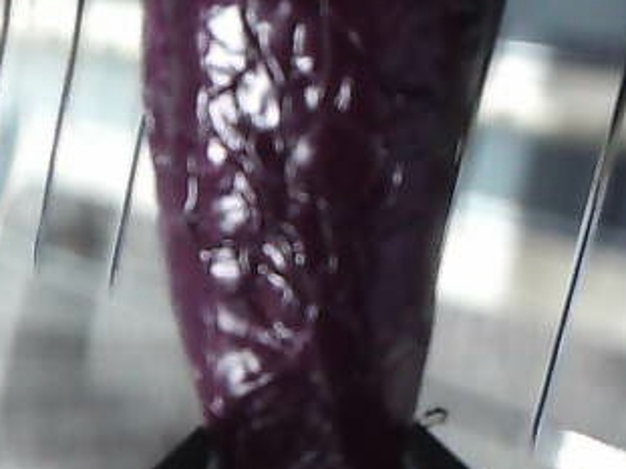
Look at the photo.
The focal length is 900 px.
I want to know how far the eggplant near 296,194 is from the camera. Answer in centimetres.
9.6 cm
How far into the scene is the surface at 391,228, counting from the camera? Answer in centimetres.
9.9 cm
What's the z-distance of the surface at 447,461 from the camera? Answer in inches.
4.6 in
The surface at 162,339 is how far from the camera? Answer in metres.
0.280 m
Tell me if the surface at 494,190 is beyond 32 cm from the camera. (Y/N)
N
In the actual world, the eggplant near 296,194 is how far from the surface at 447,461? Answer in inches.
1.7 in
